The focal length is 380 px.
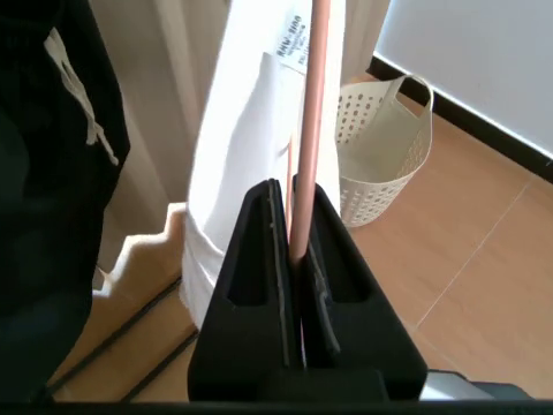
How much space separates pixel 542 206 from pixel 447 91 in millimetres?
529

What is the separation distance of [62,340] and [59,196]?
0.687 ft

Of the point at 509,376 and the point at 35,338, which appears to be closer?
the point at 35,338

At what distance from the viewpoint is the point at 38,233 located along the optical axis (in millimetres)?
332

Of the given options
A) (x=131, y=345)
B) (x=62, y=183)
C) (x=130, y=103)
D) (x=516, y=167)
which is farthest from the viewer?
(x=516, y=167)

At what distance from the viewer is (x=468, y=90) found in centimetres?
138.4

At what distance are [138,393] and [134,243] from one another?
1.506 feet

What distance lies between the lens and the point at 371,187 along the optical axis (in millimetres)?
1015

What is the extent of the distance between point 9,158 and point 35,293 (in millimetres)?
157

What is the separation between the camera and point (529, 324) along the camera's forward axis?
3.674 feet

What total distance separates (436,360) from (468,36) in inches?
41.00

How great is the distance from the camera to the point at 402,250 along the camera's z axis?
1259 millimetres

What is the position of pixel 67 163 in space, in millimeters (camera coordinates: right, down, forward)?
(-221, -47, 379)

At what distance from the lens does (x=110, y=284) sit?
115.6 cm

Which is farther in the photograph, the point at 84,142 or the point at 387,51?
the point at 387,51

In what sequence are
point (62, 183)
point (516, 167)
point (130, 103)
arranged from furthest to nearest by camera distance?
point (516, 167) > point (130, 103) > point (62, 183)

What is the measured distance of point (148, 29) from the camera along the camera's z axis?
2.379 ft

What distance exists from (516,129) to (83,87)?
142.4 cm

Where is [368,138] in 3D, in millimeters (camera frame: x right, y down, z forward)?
(318, -241, 1327)

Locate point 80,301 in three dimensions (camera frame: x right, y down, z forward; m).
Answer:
(-0.251, 0.120, 0.458)

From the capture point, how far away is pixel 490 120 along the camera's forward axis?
1393 mm

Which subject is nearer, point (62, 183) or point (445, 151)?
point (62, 183)

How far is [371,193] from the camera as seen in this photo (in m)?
1.042
